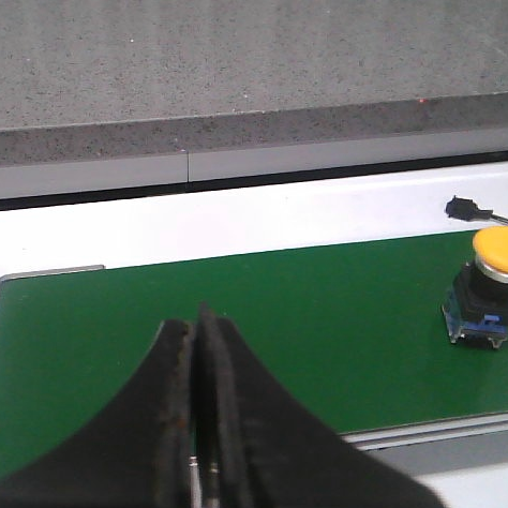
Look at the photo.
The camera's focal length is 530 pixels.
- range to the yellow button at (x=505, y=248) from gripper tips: 10.9 inches.
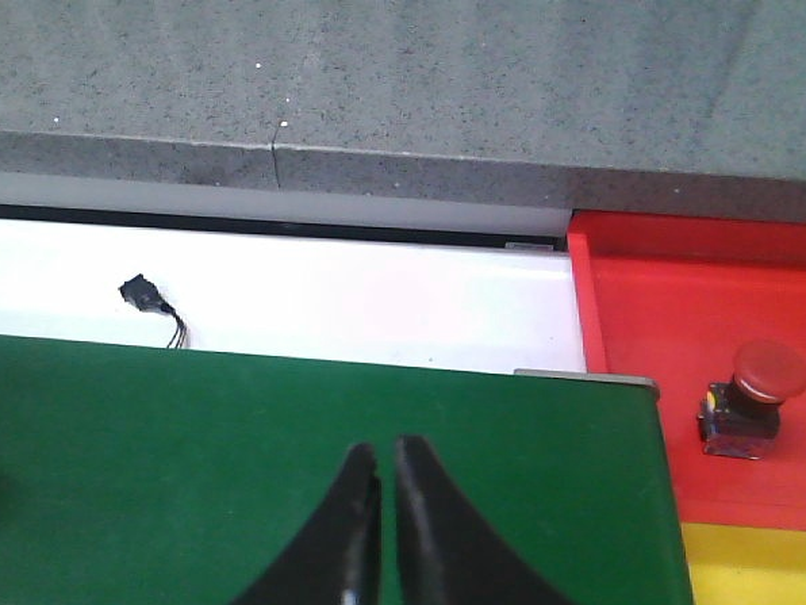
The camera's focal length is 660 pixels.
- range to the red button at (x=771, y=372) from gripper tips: 12.4 inches.
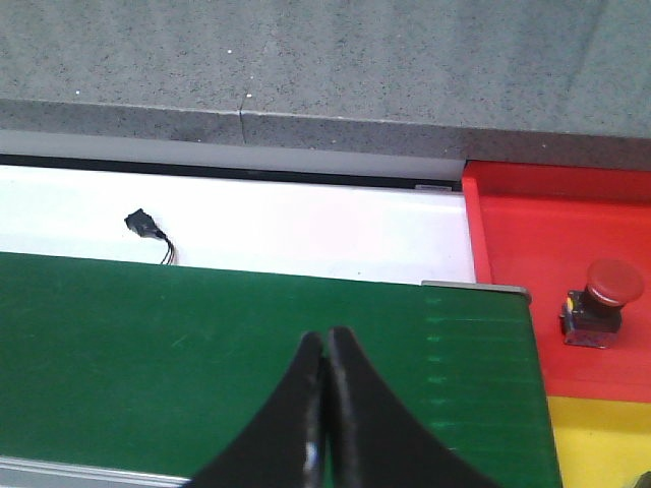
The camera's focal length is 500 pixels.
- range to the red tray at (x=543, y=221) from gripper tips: 17.1 inches.
